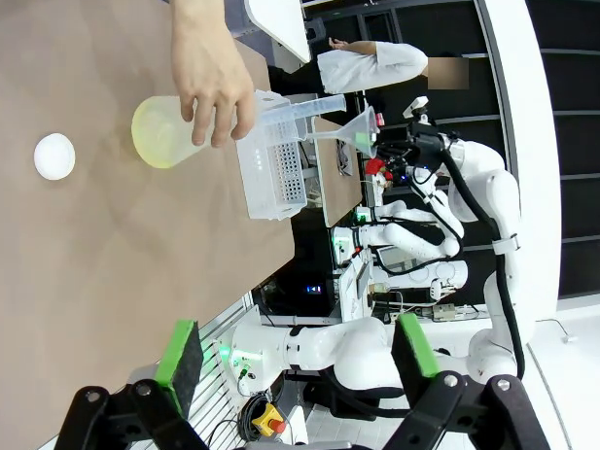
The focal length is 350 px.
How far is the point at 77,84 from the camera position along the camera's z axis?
35.8 cm

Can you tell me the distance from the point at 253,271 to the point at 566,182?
4785 millimetres

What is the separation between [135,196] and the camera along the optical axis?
45.7 centimetres

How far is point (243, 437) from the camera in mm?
875

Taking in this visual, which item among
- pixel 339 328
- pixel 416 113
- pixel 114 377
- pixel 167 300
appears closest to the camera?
pixel 114 377

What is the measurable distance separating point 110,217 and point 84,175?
6.7 centimetres

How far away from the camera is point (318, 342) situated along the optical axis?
0.829 m

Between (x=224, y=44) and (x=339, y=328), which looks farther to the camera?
(x=339, y=328)

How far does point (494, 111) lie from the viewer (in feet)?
13.160

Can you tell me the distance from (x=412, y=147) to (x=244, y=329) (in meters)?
0.613

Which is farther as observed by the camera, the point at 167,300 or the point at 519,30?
the point at 519,30

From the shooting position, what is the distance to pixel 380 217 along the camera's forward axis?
2.577 meters

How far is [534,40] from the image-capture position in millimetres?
3431

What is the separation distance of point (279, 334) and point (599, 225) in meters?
5.122

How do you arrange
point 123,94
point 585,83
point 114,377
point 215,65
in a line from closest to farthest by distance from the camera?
1. point 215,65
2. point 114,377
3. point 123,94
4. point 585,83

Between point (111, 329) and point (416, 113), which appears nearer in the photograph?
point (111, 329)

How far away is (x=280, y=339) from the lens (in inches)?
33.37

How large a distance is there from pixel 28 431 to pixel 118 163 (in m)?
0.355

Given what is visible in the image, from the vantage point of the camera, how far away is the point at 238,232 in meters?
0.724

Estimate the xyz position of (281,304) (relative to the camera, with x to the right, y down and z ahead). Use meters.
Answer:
(-0.138, 0.597, 2.593)

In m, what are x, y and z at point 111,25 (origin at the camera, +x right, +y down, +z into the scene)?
(-0.274, -0.292, 0.404)

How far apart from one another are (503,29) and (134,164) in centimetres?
491.3

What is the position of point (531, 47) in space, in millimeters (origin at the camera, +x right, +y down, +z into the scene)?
(3022, -2336, 3472)
